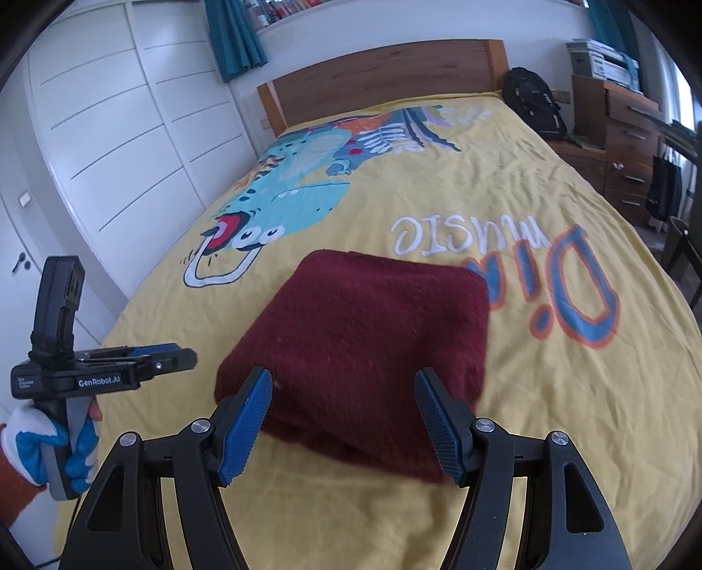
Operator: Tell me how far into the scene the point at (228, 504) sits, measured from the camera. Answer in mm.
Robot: Approx. 211 mm
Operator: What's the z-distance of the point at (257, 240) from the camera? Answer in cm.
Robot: Approx. 60.9 cm
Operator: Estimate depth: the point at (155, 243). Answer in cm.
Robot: Approx. 110.0 cm
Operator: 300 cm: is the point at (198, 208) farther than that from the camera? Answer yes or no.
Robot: No
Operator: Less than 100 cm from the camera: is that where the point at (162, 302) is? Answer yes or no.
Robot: Yes
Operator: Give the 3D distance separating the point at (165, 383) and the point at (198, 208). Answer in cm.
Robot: Approx. 131.3 cm
